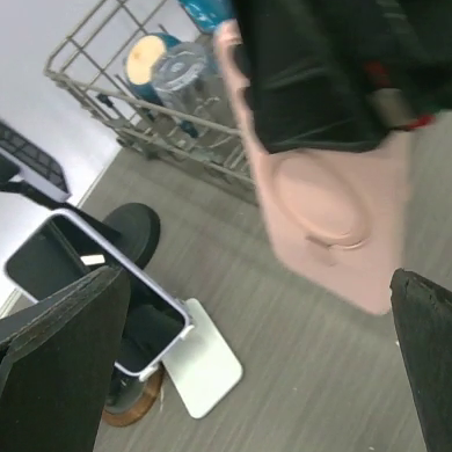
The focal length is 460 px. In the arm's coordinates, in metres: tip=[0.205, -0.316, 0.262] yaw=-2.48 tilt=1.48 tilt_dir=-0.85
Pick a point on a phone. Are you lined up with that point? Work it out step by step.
Phone: at (66, 247)
Where the gripper would land if it went straight down: (426, 412)
Gap right in the image ≈ -0.226 m
Gap up in the image ≈ 0.119 m
Image right, in the arm's axes = (cos(yaw), sin(yaw)) = (cos(-2.48), sin(-2.48)) = (-0.789, -0.614)
Image up, in the arm's axes = (-sin(yaw), cos(yaw)) = (0.614, -0.789)
Move = gap right × image right + gap up × image up = -0.226 × (-0.789, -0.614) + 0.119 × (0.614, -0.789) = (0.251, 0.045) m
Target = tip + move = (0.205, -0.316) + (0.251, 0.045) = (0.456, -0.271) m
Distance to move = √(0.251² + 0.045²) = 0.255 m
Lined up (within 0.02 m)? 0.255 ≥ 0.02, so no
